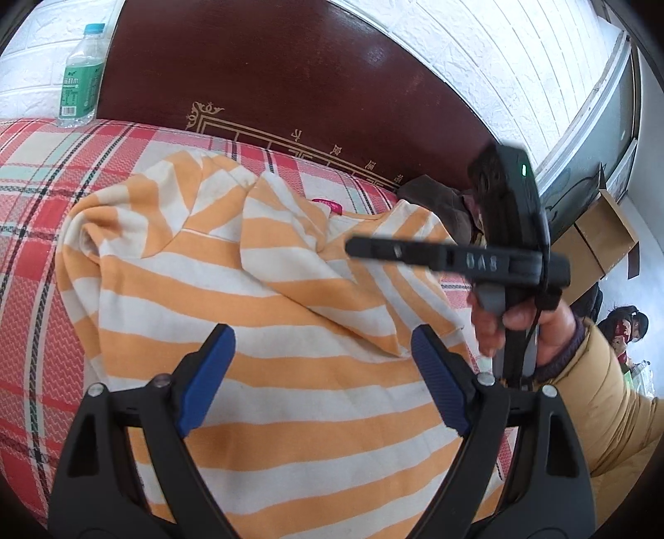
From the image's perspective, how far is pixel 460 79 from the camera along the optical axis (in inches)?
13.15

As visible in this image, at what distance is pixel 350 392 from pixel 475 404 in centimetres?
11.3

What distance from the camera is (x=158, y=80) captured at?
21.4 centimetres

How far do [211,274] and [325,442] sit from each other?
0.440 ft

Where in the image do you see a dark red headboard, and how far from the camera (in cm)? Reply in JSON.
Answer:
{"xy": [291, 71], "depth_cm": 26.8}

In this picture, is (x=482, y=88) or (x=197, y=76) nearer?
(x=197, y=76)

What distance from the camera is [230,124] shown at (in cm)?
30.5

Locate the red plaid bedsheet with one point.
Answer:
(33, 232)

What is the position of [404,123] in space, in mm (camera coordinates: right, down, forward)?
(138, -235, 371)

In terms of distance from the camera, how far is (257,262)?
18.1 cm

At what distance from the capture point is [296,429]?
125mm

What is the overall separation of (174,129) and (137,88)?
90 mm

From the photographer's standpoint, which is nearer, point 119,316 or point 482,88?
point 119,316

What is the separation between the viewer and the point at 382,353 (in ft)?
0.669

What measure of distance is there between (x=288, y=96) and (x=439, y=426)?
42.5 centimetres

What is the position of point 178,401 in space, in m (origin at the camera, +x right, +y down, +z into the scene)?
(-0.046, 0.044, 0.062)

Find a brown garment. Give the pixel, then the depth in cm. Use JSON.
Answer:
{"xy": [440, 203], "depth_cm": 38.4}

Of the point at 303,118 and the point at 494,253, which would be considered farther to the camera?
the point at 303,118

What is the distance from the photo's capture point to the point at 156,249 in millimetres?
151

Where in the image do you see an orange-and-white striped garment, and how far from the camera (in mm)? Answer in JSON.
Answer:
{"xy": [291, 332], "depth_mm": 170}

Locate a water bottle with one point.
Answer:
(81,75)

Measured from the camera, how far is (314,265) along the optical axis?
0.620ft

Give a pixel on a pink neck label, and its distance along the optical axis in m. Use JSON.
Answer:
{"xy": [331, 205], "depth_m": 0.291}
